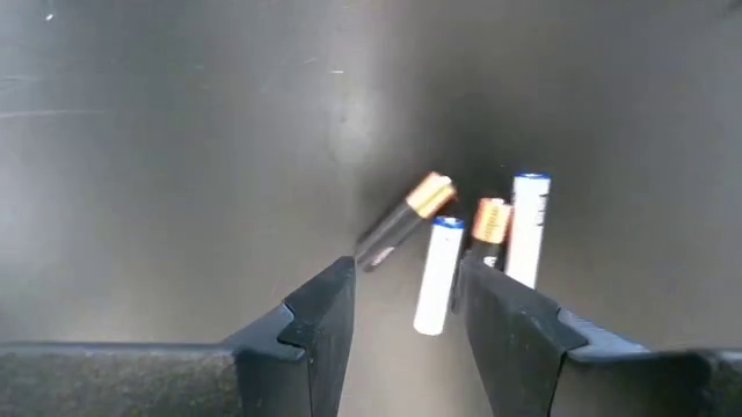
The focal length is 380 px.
Input: From the wrist camera, does the white battery near [446, 235] show up left or right of the gripper?
A) left B) right
Output: B)
Input: Give the distance from the end effector fingertips to the dark copper-tipped battery near [431, 195].
A) 0.030 m B) 0.016 m
Output: A)
Input: Distance the end effector must still advance to draw level with the white battery near [446, 235]?
A) 0.154 m B) 0.077 m C) 0.038 m D) 0.019 m
Output: D)
